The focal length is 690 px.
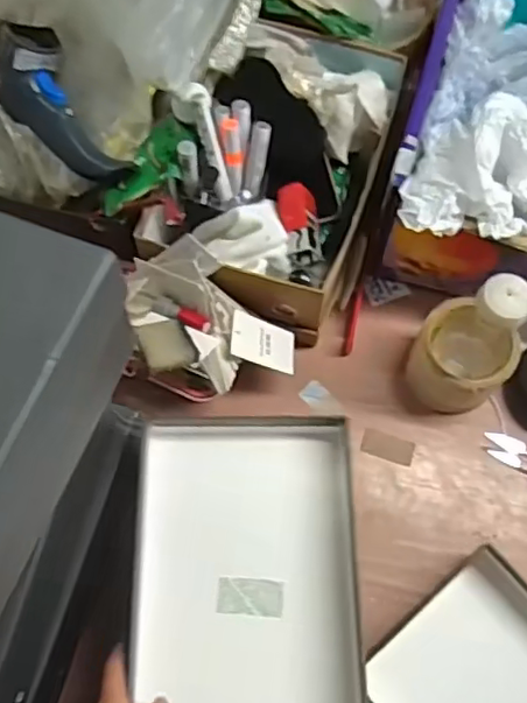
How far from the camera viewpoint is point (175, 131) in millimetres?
639

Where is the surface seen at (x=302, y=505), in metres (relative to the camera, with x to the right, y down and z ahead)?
(0.031, 0.123, 0.555)

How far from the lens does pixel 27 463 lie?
0.31 metres

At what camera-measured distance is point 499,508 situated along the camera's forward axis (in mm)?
646

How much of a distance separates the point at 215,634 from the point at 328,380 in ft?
0.92

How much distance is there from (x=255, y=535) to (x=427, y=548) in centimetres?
17.5

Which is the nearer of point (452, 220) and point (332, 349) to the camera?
point (452, 220)

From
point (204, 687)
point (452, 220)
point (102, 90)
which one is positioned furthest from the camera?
point (102, 90)

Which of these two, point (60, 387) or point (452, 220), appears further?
point (452, 220)

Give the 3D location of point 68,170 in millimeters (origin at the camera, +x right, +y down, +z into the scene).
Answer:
(-183, -170, 650)

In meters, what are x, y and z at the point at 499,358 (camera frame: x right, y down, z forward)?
(0.210, 0.006, 0.619)

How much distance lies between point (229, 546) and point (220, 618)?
2.08 inches

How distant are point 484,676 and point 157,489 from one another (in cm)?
31.6

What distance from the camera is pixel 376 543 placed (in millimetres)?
631

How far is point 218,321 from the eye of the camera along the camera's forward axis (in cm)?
61.3

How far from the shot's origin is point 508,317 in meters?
0.53

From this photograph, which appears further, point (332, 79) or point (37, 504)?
point (332, 79)

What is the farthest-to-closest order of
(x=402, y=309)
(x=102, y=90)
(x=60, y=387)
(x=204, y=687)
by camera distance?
(x=402, y=309) → (x=102, y=90) → (x=204, y=687) → (x=60, y=387)

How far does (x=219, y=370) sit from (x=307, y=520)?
150 mm

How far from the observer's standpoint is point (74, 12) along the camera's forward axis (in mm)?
660

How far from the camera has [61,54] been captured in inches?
25.64

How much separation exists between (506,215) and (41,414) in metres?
0.44

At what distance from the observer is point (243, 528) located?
546 mm
